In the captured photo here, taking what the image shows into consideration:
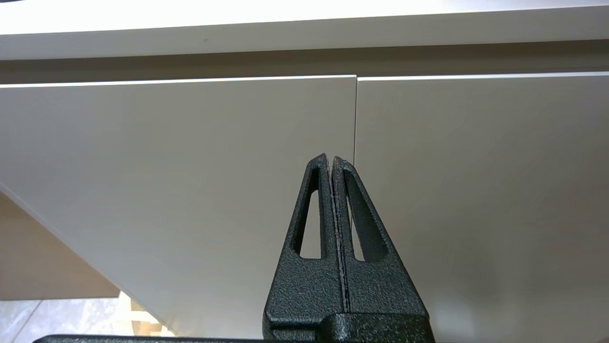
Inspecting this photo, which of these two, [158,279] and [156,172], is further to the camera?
[158,279]

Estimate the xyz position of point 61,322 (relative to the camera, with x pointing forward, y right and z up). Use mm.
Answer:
(1086, -865, -520)

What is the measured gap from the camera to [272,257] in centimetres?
49.7

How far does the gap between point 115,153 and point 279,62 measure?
0.225 metres

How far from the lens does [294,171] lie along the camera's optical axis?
13.65 inches

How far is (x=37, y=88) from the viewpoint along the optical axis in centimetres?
29.4

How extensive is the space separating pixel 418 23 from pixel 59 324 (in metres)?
1.430

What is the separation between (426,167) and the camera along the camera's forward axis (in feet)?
1.061

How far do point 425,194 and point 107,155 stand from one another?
0.368 metres

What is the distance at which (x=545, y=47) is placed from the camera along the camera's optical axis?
234 mm

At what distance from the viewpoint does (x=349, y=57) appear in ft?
0.830

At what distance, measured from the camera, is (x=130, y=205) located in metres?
0.422

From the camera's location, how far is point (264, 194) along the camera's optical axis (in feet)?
1.251

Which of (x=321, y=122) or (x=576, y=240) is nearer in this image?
(x=321, y=122)

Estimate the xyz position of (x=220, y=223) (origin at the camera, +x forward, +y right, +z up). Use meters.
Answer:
(0.435, -0.120, -0.066)

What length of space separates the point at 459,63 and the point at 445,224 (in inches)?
8.44

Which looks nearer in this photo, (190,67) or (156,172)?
(190,67)

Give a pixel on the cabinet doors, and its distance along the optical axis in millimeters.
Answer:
(190, 181), 374 millimeters
